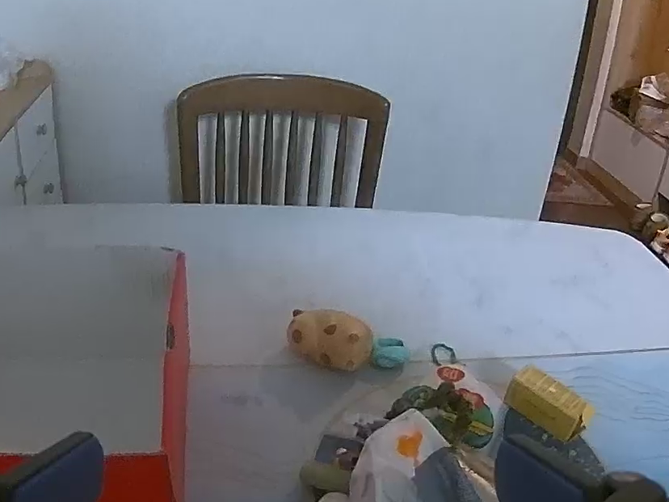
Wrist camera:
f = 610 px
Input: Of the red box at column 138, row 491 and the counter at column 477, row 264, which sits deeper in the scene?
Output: The counter.
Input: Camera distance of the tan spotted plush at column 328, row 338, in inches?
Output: 20.0 inches.
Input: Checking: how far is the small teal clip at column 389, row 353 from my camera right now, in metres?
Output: 0.525 metres.
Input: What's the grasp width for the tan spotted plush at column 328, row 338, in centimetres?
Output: 4.8 centimetres.
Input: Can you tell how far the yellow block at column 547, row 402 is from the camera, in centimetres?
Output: 47.1 centimetres.
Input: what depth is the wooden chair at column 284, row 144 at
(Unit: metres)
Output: 1.312 metres.
